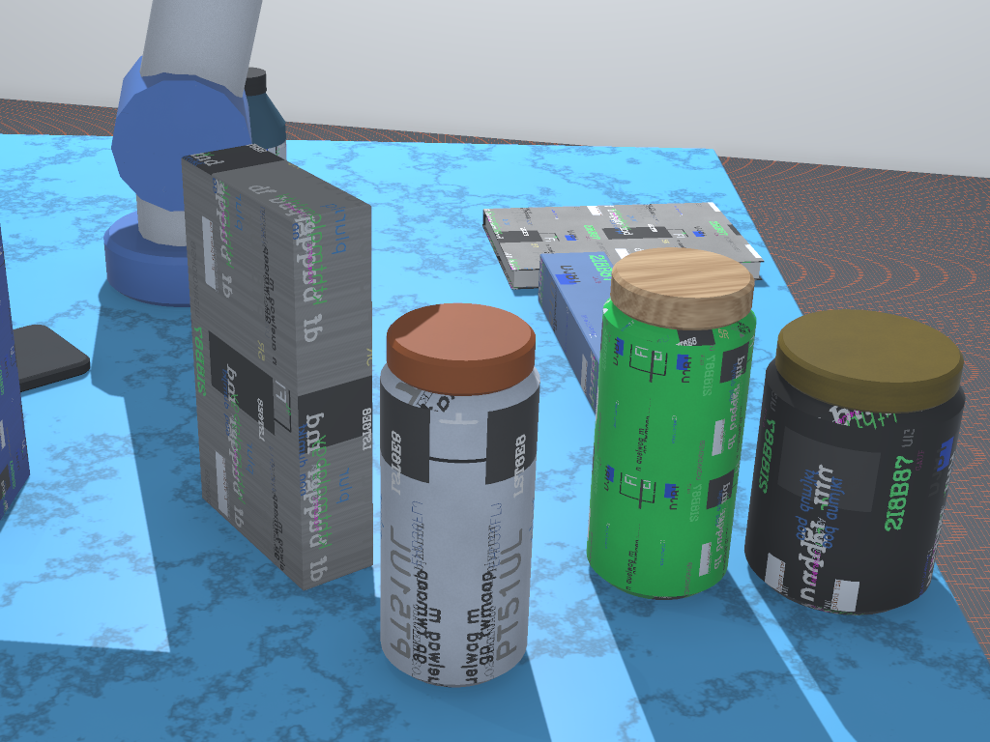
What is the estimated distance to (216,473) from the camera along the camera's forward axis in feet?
2.43

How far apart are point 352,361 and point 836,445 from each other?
0.702 feet

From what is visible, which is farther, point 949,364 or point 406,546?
point 949,364

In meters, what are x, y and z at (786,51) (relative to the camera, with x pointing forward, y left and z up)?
(3.706, -0.720, 0.789)

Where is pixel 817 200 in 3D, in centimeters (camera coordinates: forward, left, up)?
(356.0, -76.5, 40.5)

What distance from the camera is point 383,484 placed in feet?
1.99

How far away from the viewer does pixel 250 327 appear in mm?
669

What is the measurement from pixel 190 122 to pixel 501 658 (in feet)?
1.49

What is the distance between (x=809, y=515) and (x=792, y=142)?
3.25m

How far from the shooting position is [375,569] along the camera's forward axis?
71.1cm

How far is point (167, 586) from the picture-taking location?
0.69 m

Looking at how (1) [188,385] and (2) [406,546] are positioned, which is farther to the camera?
(1) [188,385]

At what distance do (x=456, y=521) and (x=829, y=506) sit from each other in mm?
178

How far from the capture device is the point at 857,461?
649 mm

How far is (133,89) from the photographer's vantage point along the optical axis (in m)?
0.94

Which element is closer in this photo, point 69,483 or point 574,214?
point 69,483

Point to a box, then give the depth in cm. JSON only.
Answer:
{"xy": [282, 357], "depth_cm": 65.1}

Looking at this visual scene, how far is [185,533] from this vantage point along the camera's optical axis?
73.4 cm

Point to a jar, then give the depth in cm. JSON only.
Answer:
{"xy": [457, 492], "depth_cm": 58.5}
